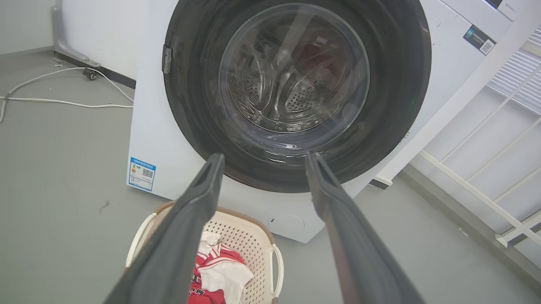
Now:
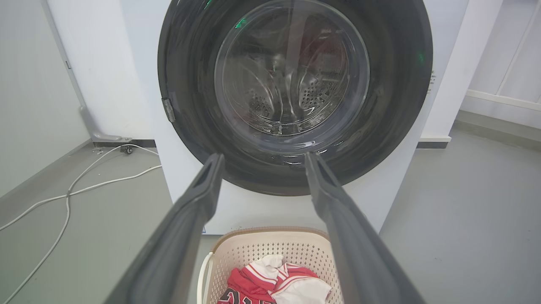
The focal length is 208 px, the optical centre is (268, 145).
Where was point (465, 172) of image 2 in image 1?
[393, 215]
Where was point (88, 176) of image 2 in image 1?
[36, 86]
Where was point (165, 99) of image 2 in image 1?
[167, 47]
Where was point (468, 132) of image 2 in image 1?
[406, 183]
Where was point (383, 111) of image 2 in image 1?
[357, 144]
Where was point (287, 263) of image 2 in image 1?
[222, 244]
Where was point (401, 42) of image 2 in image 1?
[396, 94]
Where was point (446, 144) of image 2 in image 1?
[386, 187]
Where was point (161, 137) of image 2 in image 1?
[144, 82]
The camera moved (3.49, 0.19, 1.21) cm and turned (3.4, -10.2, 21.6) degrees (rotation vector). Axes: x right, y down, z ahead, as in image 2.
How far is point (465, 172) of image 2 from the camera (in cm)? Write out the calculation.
In image 1: (393, 215)
Lens distortion: too large to triangulate
Depth ≈ 96.0 cm
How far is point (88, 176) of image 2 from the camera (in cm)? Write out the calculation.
In image 1: (36, 86)
Lens distortion: too large to triangulate
Depth ≈ 96.6 cm
